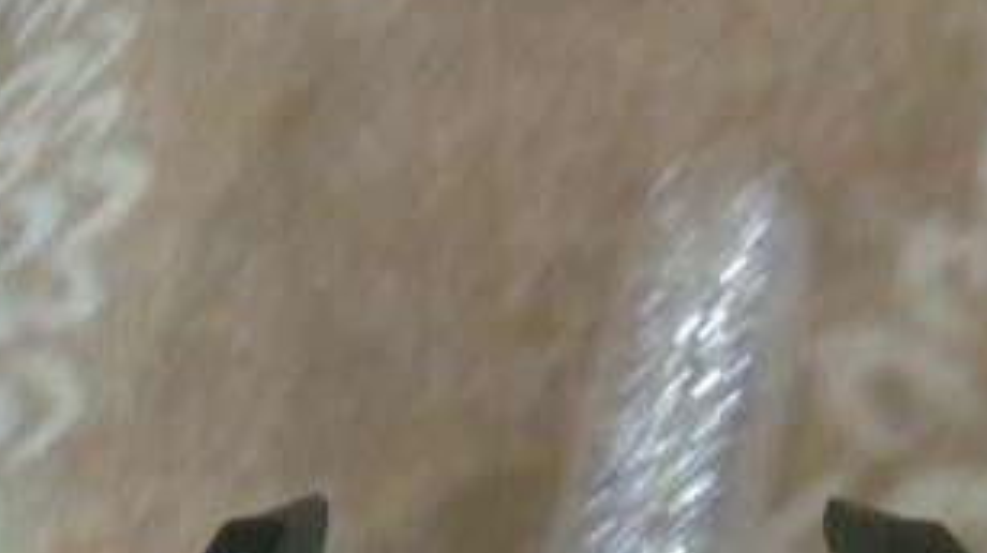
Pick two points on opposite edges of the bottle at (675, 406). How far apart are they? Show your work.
Real span ≈ 7.0 cm
Opposite edges: (593, 385), (782, 435)
Span in pixels = √((782 - 593)² + (435 - 385)²) = 196 px
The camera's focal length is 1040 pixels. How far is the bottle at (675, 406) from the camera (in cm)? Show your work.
Depth = focal length · real span / span in pixels = 1040 · 7.0 / 196 = 37.1 cm
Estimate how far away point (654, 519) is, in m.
0.353
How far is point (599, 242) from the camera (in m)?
0.417
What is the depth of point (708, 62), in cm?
44.5
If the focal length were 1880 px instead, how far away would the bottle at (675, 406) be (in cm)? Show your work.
Depth = focal length · real span / span in pixels = 1880 · 7.0 / 196 = 67.1 cm
